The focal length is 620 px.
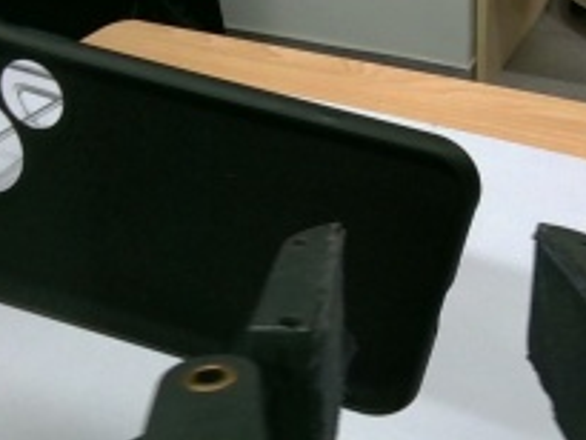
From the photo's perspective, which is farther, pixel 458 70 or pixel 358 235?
pixel 458 70

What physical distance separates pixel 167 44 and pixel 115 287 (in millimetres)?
475

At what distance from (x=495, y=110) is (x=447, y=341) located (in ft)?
0.771

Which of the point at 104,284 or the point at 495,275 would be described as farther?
the point at 495,275

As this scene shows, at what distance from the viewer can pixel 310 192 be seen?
0.150 metres

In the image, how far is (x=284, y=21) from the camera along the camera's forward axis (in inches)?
69.96

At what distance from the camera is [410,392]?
0.512 feet

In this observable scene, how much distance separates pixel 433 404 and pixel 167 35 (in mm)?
488

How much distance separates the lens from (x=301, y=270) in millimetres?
89

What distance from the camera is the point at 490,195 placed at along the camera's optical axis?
34.7 cm

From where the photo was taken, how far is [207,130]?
156 mm

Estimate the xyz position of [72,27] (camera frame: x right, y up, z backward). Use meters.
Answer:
(-0.485, 0.434, -1.494)

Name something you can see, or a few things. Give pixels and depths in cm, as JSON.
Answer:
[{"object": "phone case", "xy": [164, 218], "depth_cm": 17.0}]

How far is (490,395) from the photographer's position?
0.252m

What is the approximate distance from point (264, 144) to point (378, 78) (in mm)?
378

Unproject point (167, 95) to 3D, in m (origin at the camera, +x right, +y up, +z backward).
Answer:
(-0.029, 0.030, -0.157)

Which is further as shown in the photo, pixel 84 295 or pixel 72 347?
pixel 72 347

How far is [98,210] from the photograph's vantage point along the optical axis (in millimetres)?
175
